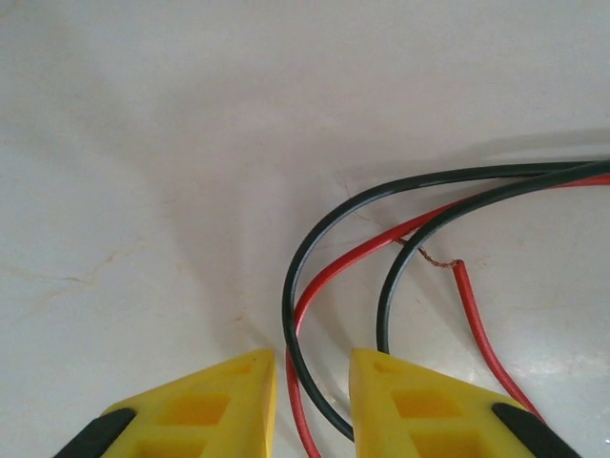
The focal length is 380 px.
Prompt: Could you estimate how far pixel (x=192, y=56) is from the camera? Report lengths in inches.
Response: The depth of pixel (x=192, y=56) is 3.9in.

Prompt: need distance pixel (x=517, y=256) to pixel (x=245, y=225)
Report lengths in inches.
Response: Measured point to point, pixel (x=517, y=256) and pixel (x=245, y=225) are 2.9in apart.

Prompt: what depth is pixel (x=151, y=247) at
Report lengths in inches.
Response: The distance between the camera and pixel (x=151, y=247) comes out to 4.3in.

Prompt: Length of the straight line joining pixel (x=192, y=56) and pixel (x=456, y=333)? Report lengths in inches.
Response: Pixel (x=192, y=56) and pixel (x=456, y=333) are 4.1in apart.

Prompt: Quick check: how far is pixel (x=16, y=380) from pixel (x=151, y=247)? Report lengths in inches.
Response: A straight line from pixel (x=16, y=380) to pixel (x=151, y=247) would be 2.6in long.

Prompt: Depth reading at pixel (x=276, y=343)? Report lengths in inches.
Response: The range from the camera to pixel (x=276, y=343) is 4.3in.

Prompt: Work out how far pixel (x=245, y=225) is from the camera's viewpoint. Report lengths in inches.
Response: In this image, the depth of pixel (x=245, y=225) is roughly 4.2in.

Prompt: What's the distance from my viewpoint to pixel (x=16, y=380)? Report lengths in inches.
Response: The camera depth at pixel (x=16, y=380) is 4.7in.

